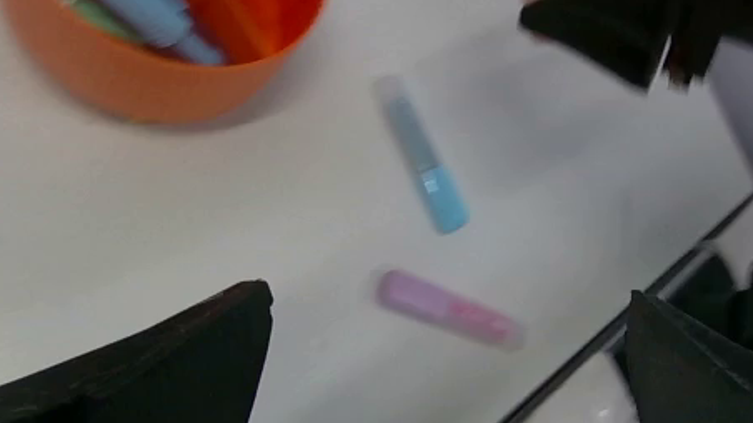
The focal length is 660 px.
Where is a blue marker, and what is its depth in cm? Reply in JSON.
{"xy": [438, 189], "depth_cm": 45.4}
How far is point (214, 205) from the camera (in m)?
0.375
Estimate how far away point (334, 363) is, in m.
0.394
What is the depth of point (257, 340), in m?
0.143
